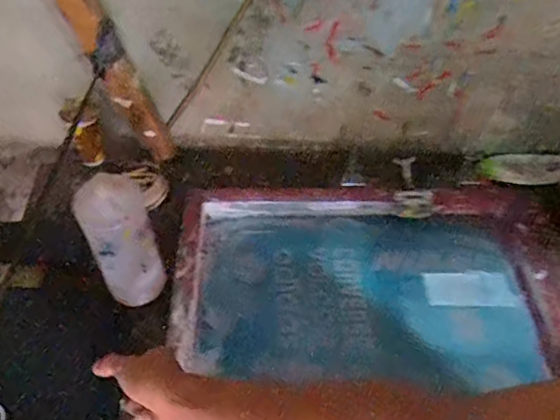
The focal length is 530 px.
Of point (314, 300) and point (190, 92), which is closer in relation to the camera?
point (314, 300)

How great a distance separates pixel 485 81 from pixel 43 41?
0.722 metres

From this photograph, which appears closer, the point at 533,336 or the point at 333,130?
the point at 533,336

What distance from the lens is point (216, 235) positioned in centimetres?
84.5

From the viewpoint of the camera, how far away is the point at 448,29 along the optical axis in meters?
0.790

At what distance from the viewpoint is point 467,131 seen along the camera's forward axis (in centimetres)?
91.3

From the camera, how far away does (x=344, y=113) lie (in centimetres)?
89.4

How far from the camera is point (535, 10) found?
2.387 feet

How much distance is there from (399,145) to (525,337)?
0.365m

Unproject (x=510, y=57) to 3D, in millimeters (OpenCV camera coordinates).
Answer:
(359, -236, 817)

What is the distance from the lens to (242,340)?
74.6 cm

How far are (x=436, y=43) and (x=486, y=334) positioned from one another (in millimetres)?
441

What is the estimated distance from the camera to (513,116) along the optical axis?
3.022 ft

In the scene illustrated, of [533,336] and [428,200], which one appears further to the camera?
[428,200]

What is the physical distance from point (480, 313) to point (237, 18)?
1.850 ft

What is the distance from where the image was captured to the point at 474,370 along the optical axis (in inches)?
27.80

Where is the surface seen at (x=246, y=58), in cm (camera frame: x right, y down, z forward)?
(-5.3, -23.9, 83.1)

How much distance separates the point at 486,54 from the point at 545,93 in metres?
0.135

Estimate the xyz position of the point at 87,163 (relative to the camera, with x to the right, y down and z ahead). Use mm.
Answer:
(-329, -79, 900)

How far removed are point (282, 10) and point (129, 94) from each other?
0.897ft

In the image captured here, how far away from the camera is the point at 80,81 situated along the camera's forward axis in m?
0.887
